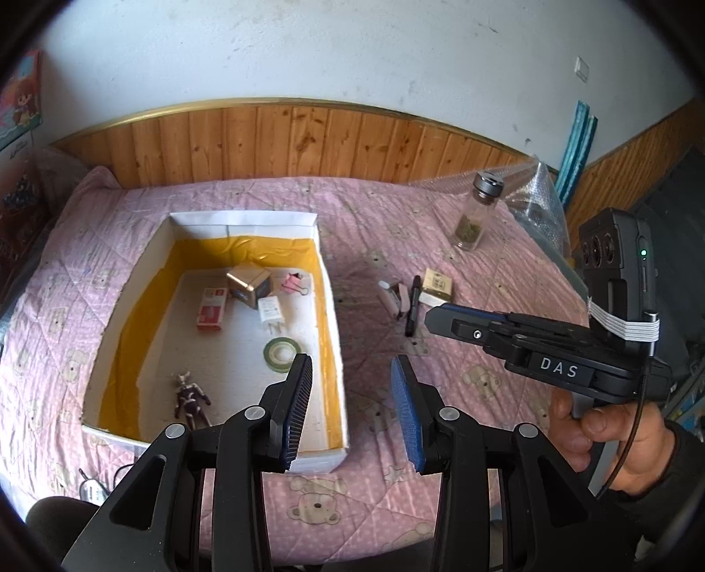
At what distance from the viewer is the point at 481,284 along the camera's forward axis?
20.43 inches

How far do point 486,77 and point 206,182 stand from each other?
88.1 centimetres

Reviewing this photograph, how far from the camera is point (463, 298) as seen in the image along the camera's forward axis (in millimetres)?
475

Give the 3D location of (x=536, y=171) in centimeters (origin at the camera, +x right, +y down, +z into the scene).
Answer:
(70.9, -45.7, 77.4)

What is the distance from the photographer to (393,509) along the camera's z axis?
223mm

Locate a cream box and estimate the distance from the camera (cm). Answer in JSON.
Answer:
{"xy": [435, 286], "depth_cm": 44.5}

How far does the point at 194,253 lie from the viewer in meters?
0.37

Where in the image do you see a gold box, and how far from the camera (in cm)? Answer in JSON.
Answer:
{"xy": [249, 279], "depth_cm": 35.9}

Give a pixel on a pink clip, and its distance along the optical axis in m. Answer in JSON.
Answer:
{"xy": [292, 282], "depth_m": 0.402}

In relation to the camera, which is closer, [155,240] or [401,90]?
[155,240]

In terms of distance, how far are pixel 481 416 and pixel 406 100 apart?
0.75m

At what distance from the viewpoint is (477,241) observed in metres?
0.60

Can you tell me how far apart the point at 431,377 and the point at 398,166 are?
2.080ft

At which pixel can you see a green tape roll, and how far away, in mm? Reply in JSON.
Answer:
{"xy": [281, 350], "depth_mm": 340}

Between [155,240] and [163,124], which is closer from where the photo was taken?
[155,240]

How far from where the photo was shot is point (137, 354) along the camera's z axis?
0.776 ft

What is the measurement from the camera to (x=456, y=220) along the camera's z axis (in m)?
0.69

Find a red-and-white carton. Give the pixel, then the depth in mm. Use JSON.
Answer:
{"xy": [212, 308], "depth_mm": 351}

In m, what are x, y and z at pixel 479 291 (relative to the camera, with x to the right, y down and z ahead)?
(0.261, -0.001, 0.499)

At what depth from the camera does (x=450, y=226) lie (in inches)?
26.17

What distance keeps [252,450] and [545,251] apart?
934 millimetres

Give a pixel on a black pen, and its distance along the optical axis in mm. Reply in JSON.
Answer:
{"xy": [415, 302], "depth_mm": 432}

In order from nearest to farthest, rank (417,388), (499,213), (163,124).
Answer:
1. (417,388)
2. (163,124)
3. (499,213)
